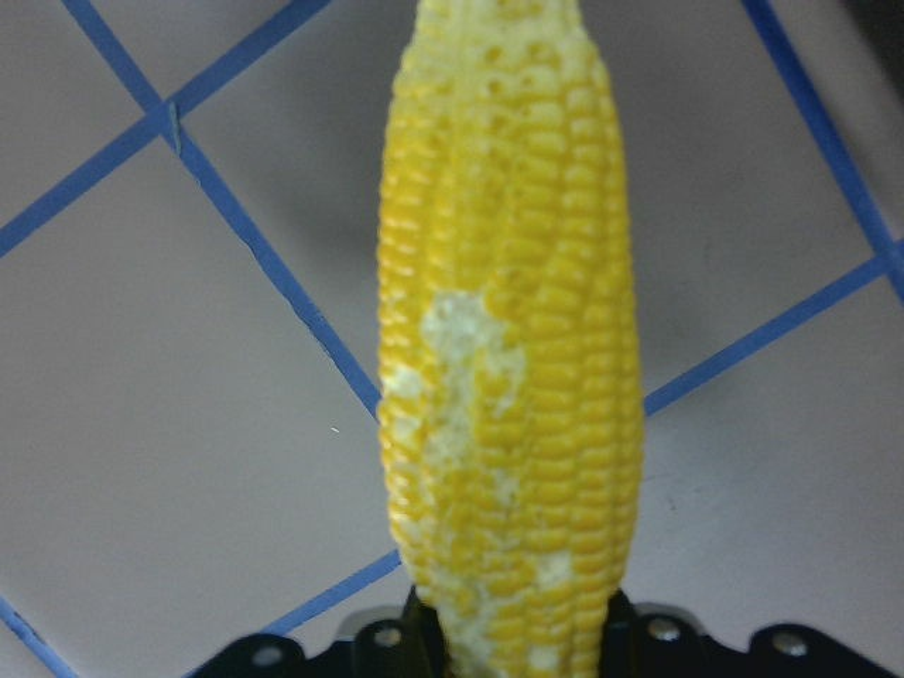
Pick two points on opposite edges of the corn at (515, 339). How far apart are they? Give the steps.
True size ~ 4.6 cm
Edges: (382, 339), (636, 339)
Size in pixels = 636 - 382 = 254 px
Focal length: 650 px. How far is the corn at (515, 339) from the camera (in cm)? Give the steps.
Distance = focal length * true size / size in pixels = 650 * 4.6 / 254 = 11.8 cm
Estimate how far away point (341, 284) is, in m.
0.31
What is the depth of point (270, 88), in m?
0.29
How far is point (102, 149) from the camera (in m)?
0.30
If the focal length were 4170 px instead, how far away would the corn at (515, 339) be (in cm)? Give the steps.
Distance = focal length * true size / size in pixels = 4170 * 4.6 / 254 = 75.5 cm
